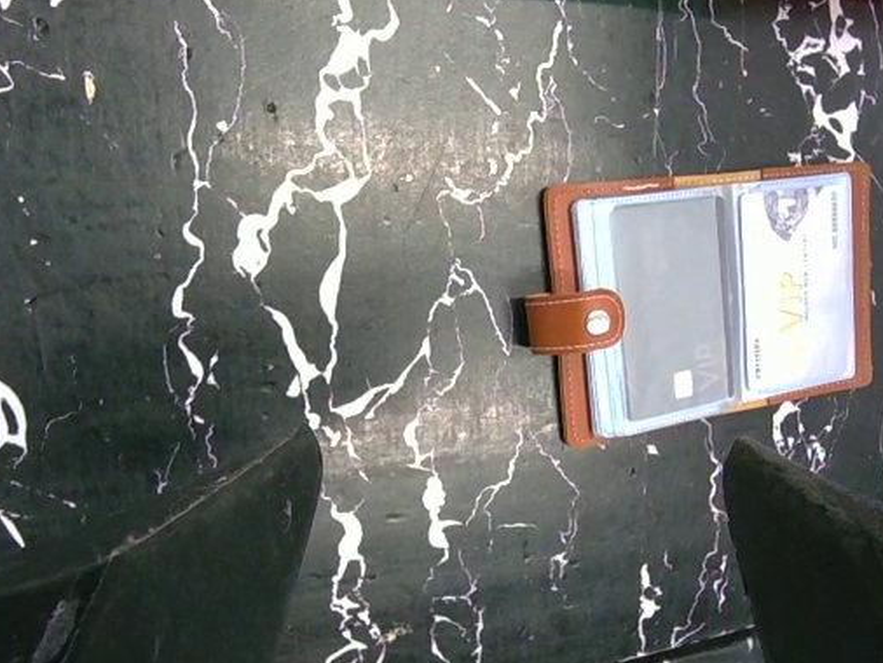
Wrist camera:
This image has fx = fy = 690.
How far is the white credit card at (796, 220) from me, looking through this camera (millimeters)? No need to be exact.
293 millimeters.

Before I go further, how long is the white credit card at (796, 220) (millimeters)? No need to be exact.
92 millimeters.

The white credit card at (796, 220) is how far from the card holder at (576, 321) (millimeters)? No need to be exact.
120 millimeters.

